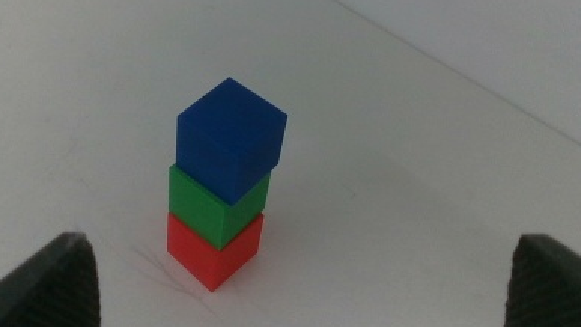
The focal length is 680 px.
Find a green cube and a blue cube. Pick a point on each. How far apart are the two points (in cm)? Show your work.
Green cube: pixel (215, 219), depth ≈ 44.9 cm
Blue cube: pixel (232, 125), depth ≈ 41.3 cm
Difference in the image plane ≈ 6.4 cm
Depth difference = 44.9 - 41.3 = 3.6 cm
Distance = √(difference in the image plane² + depth difference²) = √(6.4² + 3.6²) = 7.3 cm
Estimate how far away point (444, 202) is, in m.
0.60
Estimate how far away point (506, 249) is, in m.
0.58
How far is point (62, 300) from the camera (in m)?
0.10
